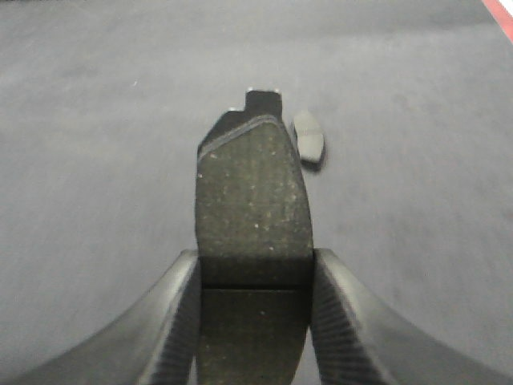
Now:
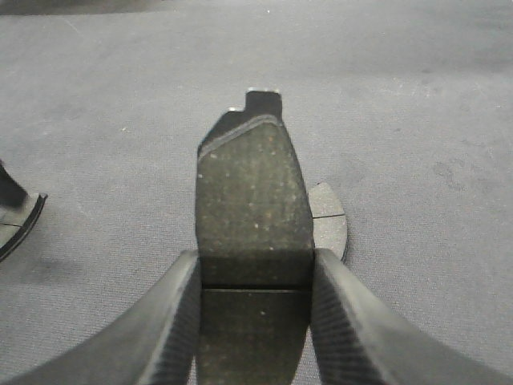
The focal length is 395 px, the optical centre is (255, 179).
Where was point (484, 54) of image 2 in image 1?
[438, 16]
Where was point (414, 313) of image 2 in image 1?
[373, 190]
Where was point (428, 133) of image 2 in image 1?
[389, 75]
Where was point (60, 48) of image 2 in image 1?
[69, 24]
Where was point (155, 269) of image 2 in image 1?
[173, 176]
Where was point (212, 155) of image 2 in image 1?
moved
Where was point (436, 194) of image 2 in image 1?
[393, 116]
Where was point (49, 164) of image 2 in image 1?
[74, 111]
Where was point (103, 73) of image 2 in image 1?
[111, 42]
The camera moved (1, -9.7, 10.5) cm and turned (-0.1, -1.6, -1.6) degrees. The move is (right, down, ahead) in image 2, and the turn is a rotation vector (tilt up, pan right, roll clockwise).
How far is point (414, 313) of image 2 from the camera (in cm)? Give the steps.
In image 1: (373, 190)
Lens distortion: small
Corrected for the turn = (373, 190) rotated by (0.1, 1.6, 1.6) degrees = (385, 193)
Parallax in y = 193 - 313 = -120 px
Pixels from centre = 193 - 179 = 14 px
Depth = (focal length * move down - pixels from centre * move ahead) / parallax = (395 * (-9.7) - 14 * 10.5) / (-120) = (-3831.5 - 147) / (-120) = -3978.5 / (-120) = 33.2 cm
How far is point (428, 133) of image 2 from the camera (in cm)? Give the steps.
In image 1: (389, 75)
Lens distortion: small
Corrected for the turn = (389, 75) rotated by (0.1, 1.6, 1.6) degrees = (404, 77)
Parallax in y = 77 - 133 = -56 px
Pixels from centre = 77 - 179 = -102 px
Depth = (focal length * move down - pixels from centre * move ahead) / parallax = (395 * (-9.7) - (-102) * 10.5) / (-56) = (-3831.5 - (-1071)) / (-56) = -2760.5 / (-56) = 49.3 cm
